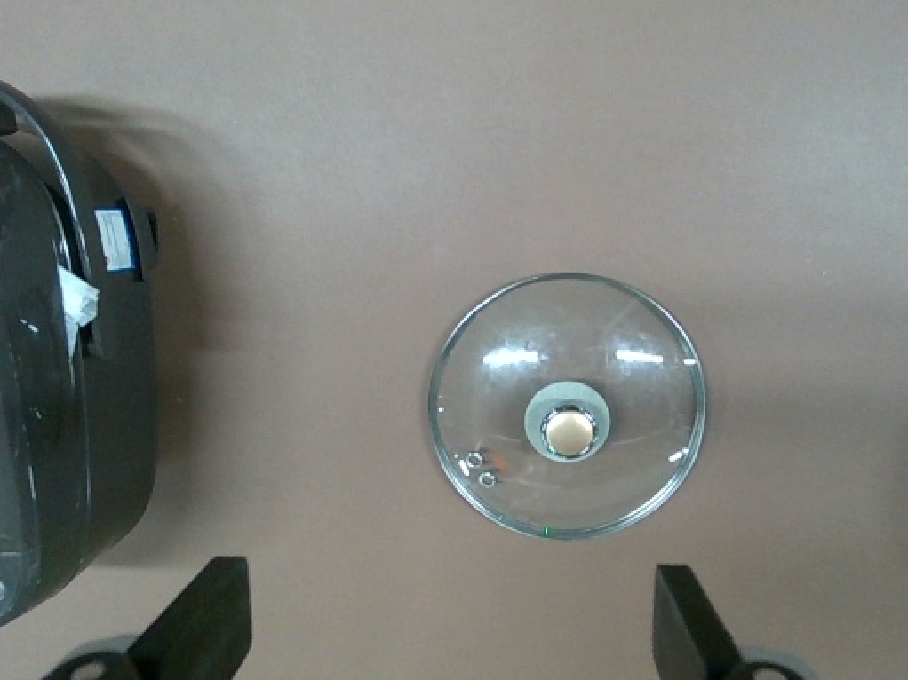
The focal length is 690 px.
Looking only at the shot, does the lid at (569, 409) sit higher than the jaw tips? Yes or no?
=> Yes.
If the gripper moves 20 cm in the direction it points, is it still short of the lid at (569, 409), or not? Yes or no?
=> Yes.
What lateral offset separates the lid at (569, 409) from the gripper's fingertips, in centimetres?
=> 6.9 cm to the right.
